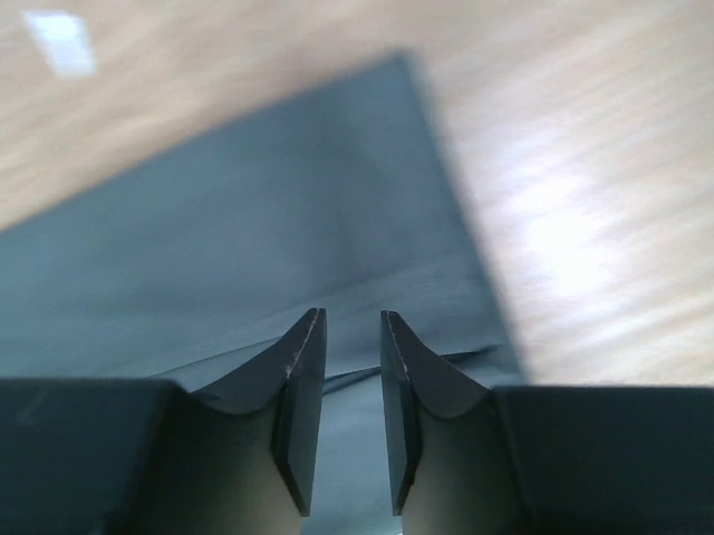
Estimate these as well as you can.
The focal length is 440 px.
Compare the spot at [315, 396] with the spot at [128, 172]: which one is closer to the camera?
(A) the spot at [315, 396]
(B) the spot at [128, 172]
Answer: A
Compare the spot at [296, 74] with the spot at [245, 435]: which one is closer to the camera?
(A) the spot at [245, 435]
(B) the spot at [296, 74]
Answer: A
What distance separates the spot at [57, 117] from the camera?
(A) 32 centimetres
(B) 13 centimetres
(C) 20 centimetres
Answer: C
Depth reading at the spot at [150, 54]?
(A) 19 centimetres
(B) 30 centimetres
(C) 12 centimetres
Answer: A
What is the depth value of the spot at [373, 239]?
(A) 13 centimetres
(B) 6 centimetres
(C) 9 centimetres
(D) 20 centimetres
Answer: D
